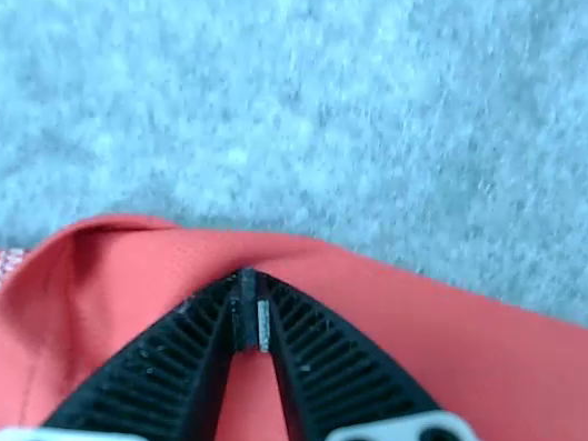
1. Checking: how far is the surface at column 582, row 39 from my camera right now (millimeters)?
120 millimeters
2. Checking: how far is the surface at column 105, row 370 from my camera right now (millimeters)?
92 millimeters
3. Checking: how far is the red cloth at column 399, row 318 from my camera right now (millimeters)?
122 millimeters
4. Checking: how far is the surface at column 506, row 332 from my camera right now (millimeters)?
124 millimeters
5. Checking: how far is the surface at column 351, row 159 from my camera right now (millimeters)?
119 millimeters
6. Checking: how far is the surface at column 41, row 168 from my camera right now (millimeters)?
114 millimeters
